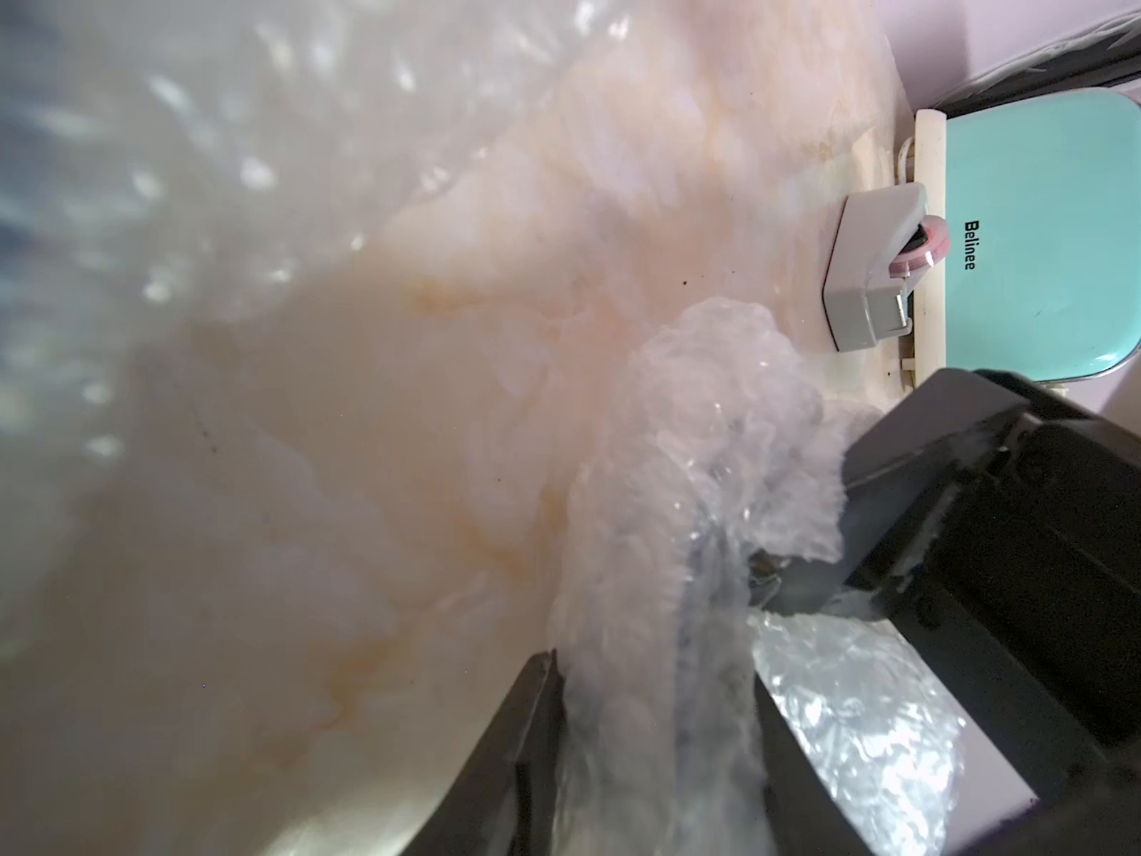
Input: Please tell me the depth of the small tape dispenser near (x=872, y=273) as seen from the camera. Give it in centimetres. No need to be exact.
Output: approximately 30 centimetres
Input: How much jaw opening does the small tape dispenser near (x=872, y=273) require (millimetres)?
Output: approximately 65 millimetres
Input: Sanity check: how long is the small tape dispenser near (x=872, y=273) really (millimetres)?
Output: approximately 115 millimetres
